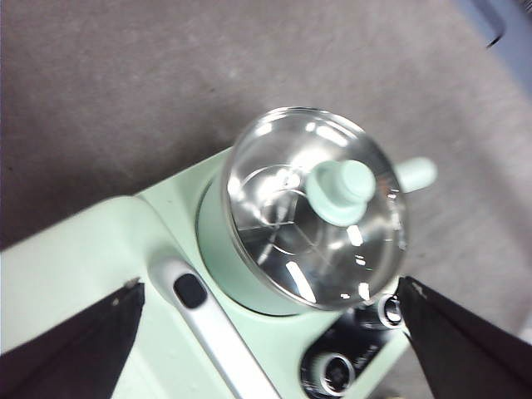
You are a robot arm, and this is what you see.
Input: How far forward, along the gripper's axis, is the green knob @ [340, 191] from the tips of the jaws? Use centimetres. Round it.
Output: approx. 13 centimetres
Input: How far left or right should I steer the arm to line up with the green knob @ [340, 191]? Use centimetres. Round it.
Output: right 4 centimetres
